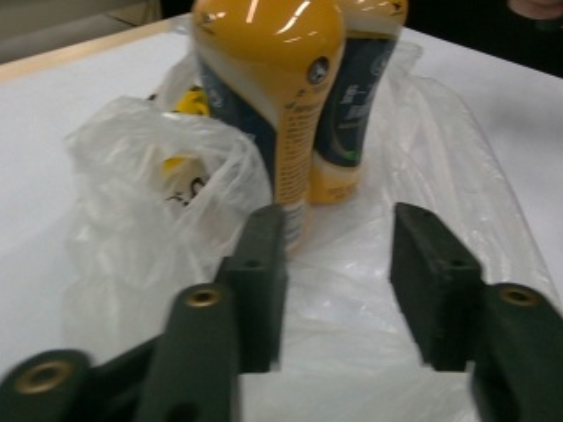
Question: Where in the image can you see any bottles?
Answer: column 282, row 97

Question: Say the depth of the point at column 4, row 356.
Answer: 175 mm

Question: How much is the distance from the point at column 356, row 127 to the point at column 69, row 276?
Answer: 176 mm

